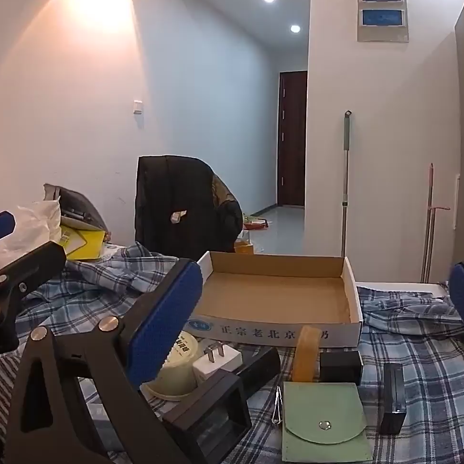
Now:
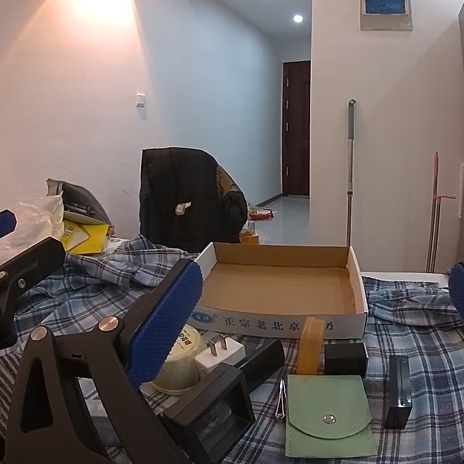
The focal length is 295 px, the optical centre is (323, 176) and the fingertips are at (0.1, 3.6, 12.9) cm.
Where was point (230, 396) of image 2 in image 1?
[227, 402]
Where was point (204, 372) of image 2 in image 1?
[201, 378]
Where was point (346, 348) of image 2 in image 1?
[341, 356]
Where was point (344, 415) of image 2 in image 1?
[340, 421]
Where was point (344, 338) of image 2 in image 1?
[339, 346]
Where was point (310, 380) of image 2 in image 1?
[306, 387]
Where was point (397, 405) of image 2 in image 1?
[391, 411]
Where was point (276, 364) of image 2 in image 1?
[272, 371]
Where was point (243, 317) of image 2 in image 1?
[239, 325]
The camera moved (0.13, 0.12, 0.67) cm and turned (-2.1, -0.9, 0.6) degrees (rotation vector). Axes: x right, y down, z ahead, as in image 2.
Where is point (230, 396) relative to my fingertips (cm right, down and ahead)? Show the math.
Match in image 1: (227, 402)
Lens distortion: too large to triangulate
Depth ~ 16.0 cm
Right of the camera ~ -6.7 cm
Down from the camera ~ 15.9 cm
From the fingertips = (right, down, depth) - fingertips = (-6.7, 15.9, 16.0) - (0.1, 3.6, 12.9) = (-6.8, 12.3, 3.1) cm
Between the fingers? no
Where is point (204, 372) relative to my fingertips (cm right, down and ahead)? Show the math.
Match in image 1: (201, 378)
Lens distortion: too large to triangulate
Depth ~ 19.5 cm
Right of the camera ~ -10.2 cm
Down from the camera ~ 16.7 cm
From the fingertips = (right, down, depth) - fingertips = (-10.2, 16.7, 19.5) - (0.1, 3.6, 12.9) = (-10.3, 13.1, 6.6) cm
Between the fingers? no
